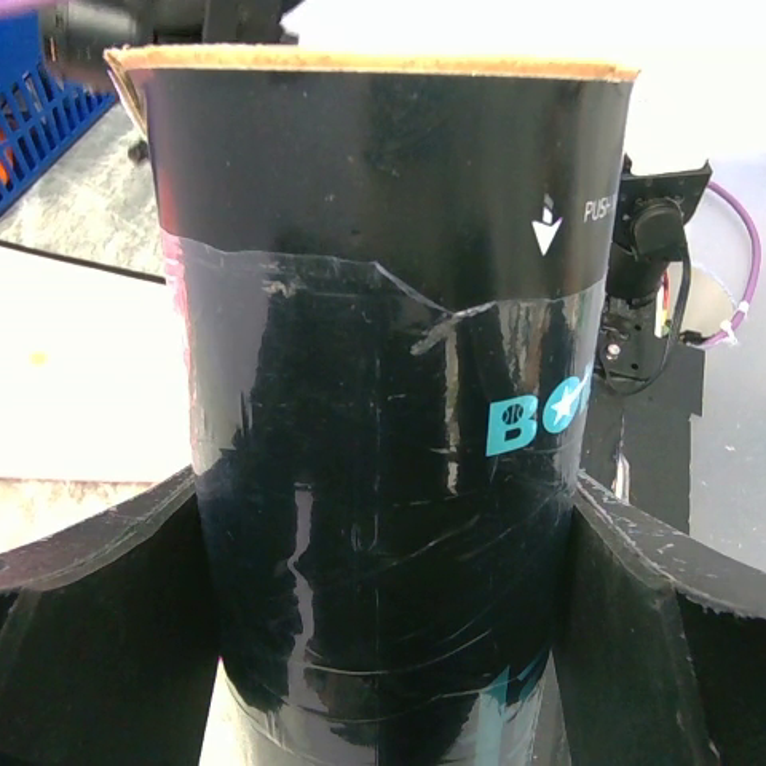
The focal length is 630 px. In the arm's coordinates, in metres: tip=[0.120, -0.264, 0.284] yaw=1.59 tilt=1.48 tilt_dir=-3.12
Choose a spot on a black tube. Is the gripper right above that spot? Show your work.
Black tube: pixel (391, 347)
Going straight down, the gripper lands at: (378, 666)
Error right in the image: about -0.002 m
Error up in the image: about -0.027 m, ignoring height (the point only appears above the landing spot because of the viewpoint)
Image right, in the arm's axes = (cos(yaw), sin(yaw)) = (cos(1.59), sin(1.59)) = (-0.019, 1.000)
Image up, in the arm's axes = (-sin(yaw), cos(yaw)) = (-1.000, -0.019)
Move = error right * image right + error up * image up = -0.002 * (-0.019, 1.000) + (-0.027) * (-1.000, -0.019) = (0.027, -0.001) m
New position = tip + move = (0.120, -0.264) + (0.027, -0.001) = (0.147, -0.265) m
Distance to move = sqrt(0.027^2 + (-0.001)^2) = 0.027 m
Lined up (within 0.02 m)? 0.027 >= 0.02, so no
